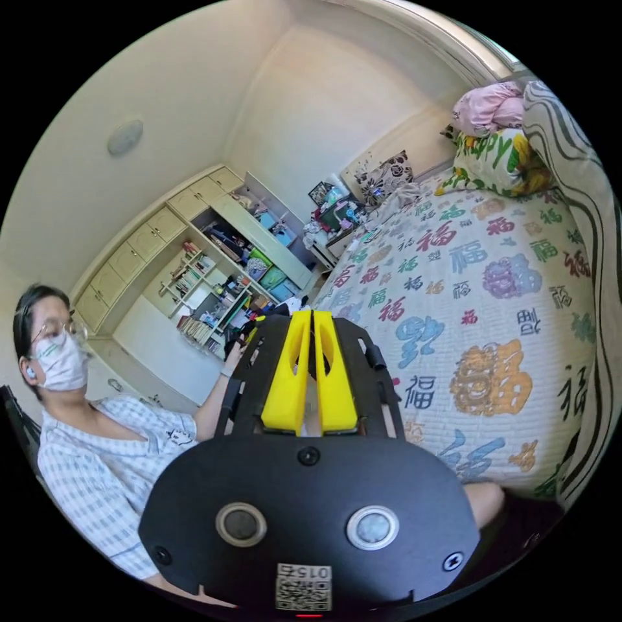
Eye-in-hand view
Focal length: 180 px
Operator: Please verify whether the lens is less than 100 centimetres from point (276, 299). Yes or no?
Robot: No.
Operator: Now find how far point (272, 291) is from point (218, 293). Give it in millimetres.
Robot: About 885 millimetres.
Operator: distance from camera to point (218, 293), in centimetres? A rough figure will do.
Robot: About 268 centimetres.
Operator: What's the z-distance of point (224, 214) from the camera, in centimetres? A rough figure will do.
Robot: About 239 centimetres.
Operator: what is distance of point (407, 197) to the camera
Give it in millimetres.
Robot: About 1184 millimetres.
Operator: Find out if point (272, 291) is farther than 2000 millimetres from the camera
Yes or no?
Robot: Yes.
